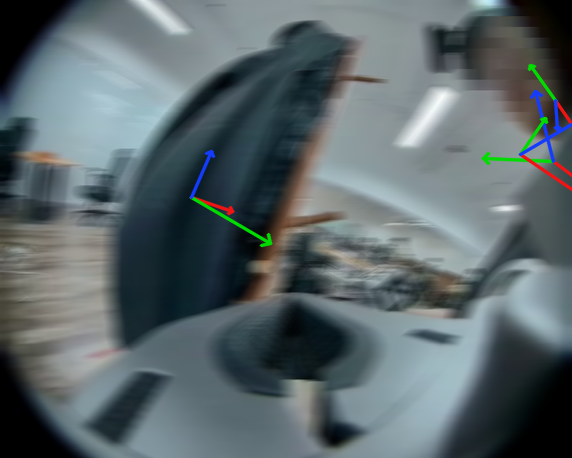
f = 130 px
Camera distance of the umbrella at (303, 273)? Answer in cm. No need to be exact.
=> Somewhere near 21 centimetres.
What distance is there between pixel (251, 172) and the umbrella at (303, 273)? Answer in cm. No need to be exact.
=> About 18 centimetres apart.
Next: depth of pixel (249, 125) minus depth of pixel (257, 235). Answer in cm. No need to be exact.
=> Depth difference is -9 centimetres.
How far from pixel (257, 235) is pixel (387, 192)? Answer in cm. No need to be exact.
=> The distance is about 346 centimetres.
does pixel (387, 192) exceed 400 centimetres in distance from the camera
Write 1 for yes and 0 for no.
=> 0
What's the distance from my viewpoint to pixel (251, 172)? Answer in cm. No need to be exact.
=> Pixel (251, 172) sits about 19 centimetres away.
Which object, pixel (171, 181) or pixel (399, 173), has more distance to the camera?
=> Pixel (399, 173) is deeper.
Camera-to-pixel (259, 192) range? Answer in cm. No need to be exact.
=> 21 centimetres.
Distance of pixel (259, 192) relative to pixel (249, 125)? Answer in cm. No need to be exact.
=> It comes to 10 centimetres.
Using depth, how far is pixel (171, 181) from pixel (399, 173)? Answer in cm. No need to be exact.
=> About 378 centimetres, straight-line.
